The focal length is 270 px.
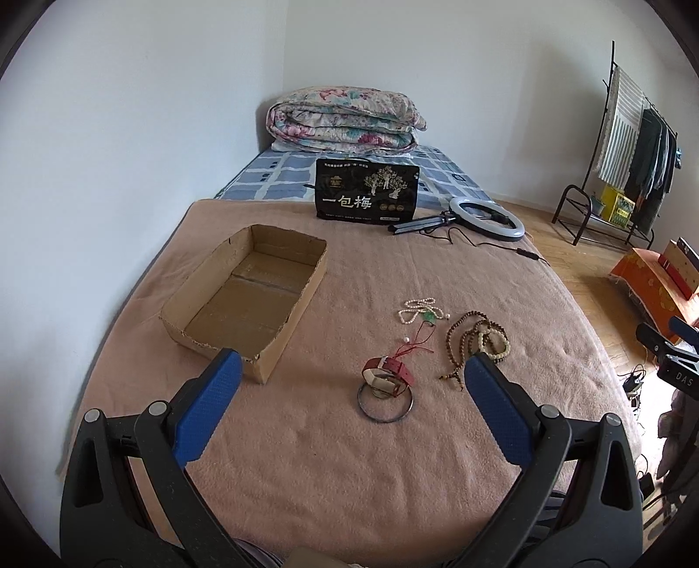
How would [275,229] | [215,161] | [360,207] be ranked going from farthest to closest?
[215,161]
[360,207]
[275,229]

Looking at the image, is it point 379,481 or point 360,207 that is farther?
point 360,207

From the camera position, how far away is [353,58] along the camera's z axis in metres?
1.234

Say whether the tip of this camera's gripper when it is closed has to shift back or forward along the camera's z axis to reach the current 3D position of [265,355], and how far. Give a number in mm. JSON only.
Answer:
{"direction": "forward", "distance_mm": 155}

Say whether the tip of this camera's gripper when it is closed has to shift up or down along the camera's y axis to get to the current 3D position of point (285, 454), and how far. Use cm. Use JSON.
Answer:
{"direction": "down", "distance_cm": 16.6}

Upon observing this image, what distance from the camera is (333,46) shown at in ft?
3.866

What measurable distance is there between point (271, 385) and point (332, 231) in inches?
14.92

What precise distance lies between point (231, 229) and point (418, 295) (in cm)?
43.5

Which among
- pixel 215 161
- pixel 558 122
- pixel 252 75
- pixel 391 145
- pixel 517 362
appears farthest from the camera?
pixel 558 122

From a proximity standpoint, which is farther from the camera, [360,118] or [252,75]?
[360,118]

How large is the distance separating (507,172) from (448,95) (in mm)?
750

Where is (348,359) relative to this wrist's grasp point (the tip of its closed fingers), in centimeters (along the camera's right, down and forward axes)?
(-0.2, 7.9, 22.4)

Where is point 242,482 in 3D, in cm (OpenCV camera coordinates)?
(-11.8, 22.6, 21.2)

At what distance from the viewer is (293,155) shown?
3.655ft

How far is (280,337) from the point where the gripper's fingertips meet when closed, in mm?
207

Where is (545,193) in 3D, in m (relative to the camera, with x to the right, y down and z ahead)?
(1.647, -0.694, 1.761)

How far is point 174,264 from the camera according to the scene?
0.463m

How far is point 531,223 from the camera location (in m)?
1.621

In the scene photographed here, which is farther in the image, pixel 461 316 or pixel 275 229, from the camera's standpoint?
pixel 275 229

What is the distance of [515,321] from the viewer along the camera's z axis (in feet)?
1.397

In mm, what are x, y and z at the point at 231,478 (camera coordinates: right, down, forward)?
(-131, 224, 212)

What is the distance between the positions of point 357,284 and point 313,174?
59.4cm

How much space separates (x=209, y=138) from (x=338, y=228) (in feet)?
1.638

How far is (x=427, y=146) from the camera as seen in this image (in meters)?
1.575

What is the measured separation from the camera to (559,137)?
143.3 cm

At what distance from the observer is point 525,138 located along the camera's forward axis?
1496 mm

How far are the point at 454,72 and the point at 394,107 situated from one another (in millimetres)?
759
